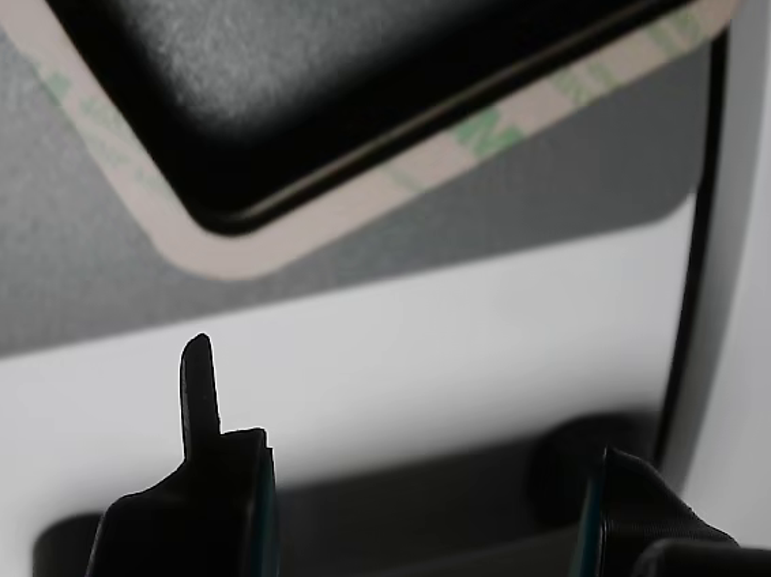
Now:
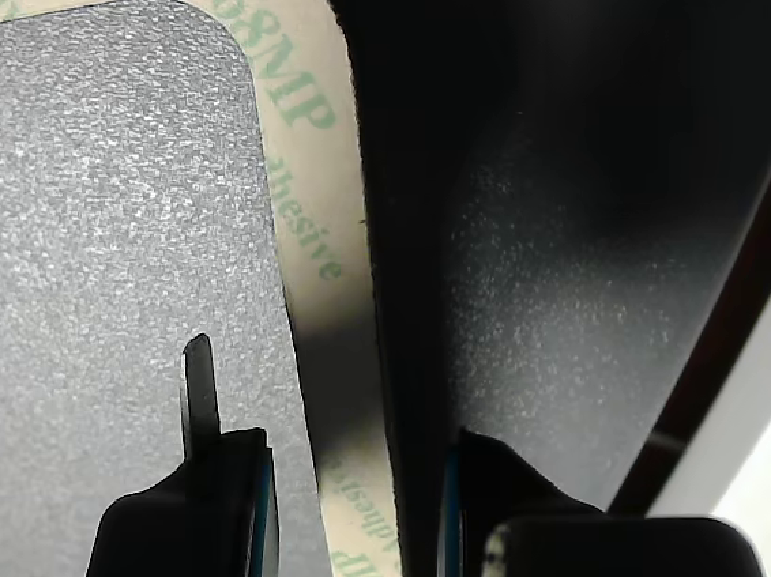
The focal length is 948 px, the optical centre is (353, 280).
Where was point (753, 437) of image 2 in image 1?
out of view
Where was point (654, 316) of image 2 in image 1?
out of view
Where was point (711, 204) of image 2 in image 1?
out of view
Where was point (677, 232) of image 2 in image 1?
out of view
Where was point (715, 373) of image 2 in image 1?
out of view
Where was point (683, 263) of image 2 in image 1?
out of view
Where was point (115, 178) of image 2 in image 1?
out of view
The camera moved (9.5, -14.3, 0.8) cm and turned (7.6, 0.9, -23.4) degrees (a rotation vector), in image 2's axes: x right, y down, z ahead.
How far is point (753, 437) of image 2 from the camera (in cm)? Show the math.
Match in image 1: out of view, so can't triangulate
Estimated depth ≈ 16.4 cm
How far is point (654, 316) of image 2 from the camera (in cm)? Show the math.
Match in image 1: out of view, so can't triangulate
Estimated depth ≈ 15.1 cm
